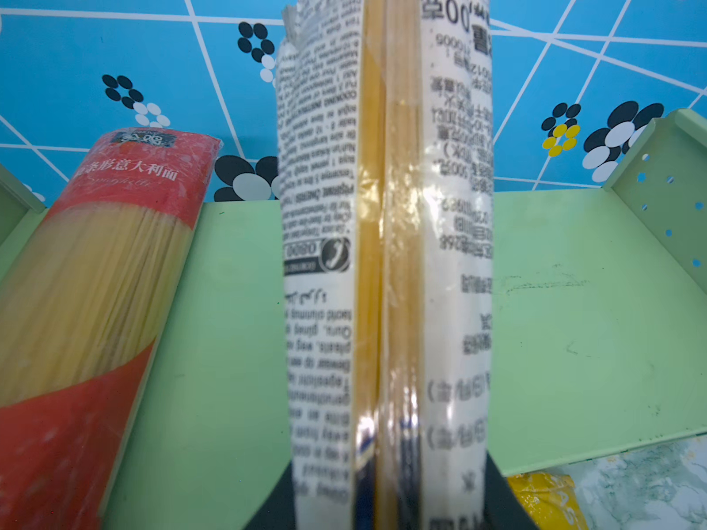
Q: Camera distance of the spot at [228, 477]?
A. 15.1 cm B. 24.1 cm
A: A
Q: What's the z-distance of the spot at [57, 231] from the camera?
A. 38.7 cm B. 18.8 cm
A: B
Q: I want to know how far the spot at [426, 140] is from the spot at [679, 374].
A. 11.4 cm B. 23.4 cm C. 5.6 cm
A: B
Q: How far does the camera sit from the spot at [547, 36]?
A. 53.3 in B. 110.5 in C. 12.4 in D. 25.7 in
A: C
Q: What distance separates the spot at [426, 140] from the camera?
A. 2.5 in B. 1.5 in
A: A
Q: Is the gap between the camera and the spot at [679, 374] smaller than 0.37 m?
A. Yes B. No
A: A
